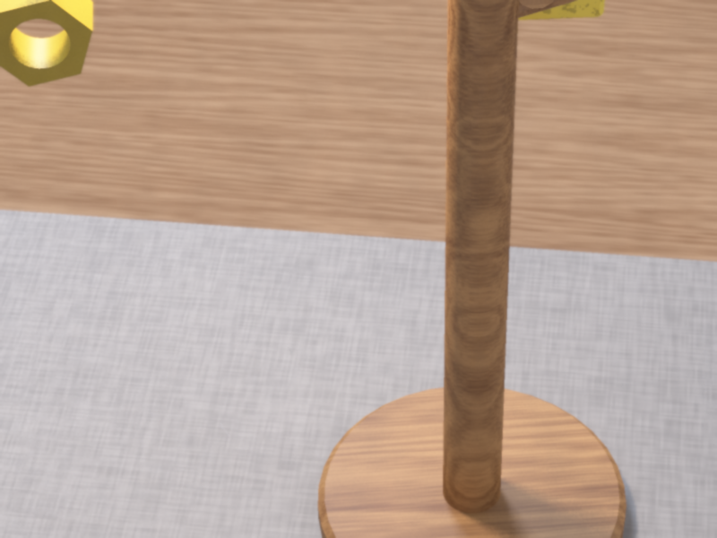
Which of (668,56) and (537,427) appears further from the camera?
(668,56)

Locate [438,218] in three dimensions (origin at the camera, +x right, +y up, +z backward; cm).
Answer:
(8.4, 5.3, -226.8)

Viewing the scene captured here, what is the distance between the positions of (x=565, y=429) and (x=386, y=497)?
8.7 centimetres

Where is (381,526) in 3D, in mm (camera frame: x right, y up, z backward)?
(10, -108, -904)

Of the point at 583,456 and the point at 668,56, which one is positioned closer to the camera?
the point at 583,456

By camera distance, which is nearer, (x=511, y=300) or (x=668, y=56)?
(x=511, y=300)

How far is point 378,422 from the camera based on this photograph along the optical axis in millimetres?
948

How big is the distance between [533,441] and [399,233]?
4.326 ft

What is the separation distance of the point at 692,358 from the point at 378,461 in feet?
0.53

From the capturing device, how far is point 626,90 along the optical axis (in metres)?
2.42

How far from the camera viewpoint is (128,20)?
8.325 feet

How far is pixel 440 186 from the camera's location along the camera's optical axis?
7.566 feet

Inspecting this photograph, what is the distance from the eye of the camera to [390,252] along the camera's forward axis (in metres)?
1.05

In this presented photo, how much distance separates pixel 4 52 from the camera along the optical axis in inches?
28.54

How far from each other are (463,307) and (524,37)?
5.574 ft

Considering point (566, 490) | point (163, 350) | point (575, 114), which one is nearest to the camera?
point (566, 490)

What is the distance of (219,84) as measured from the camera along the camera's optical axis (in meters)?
2.44

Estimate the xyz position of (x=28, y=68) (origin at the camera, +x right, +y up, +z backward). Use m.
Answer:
(-0.112, 0.068, -0.730)

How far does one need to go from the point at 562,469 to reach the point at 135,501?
185 millimetres

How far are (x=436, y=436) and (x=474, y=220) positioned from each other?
0.17 metres

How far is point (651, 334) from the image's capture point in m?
1.00

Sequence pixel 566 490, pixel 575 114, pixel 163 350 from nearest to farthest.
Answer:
1. pixel 566 490
2. pixel 163 350
3. pixel 575 114

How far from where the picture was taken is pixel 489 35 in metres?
0.74
